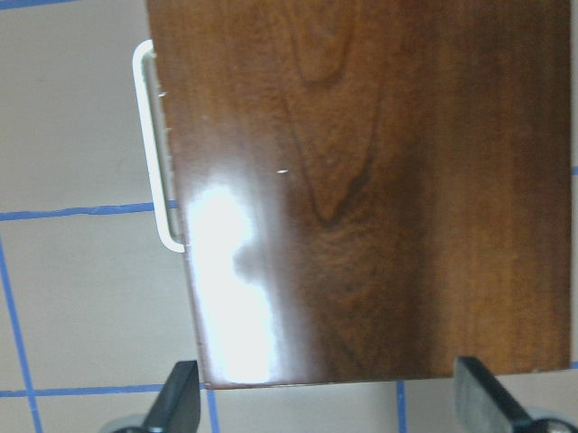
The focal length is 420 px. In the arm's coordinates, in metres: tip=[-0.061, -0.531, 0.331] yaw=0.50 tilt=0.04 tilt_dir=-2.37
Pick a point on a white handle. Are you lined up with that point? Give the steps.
White handle: pixel (143, 53)
Going straight down, the gripper lands at: (318, 279)
Gap right in the picture ~ -0.130 m
Gap up in the picture ~ 0.164 m
Picture right, in the arm's axes = (cos(yaw), sin(yaw)) = (cos(0.50), sin(0.50)) = (0.878, 0.479)
Picture up, in the arm's axes = (-sin(yaw), cos(yaw)) = (-0.479, 0.878)
Move = gap right * picture right + gap up * picture up = -0.130 * (0.878, 0.479) + 0.164 * (-0.479, 0.878) = (-0.193, 0.082) m
Goal = tip + move = (-0.061, -0.531) + (-0.193, 0.082) = (-0.254, -0.449) m
Distance to move = sqrt((-0.193)**2 + 0.082**2) = 0.210 m
Lined up (within 0.02 m)? 0.210 >= 0.02, so no
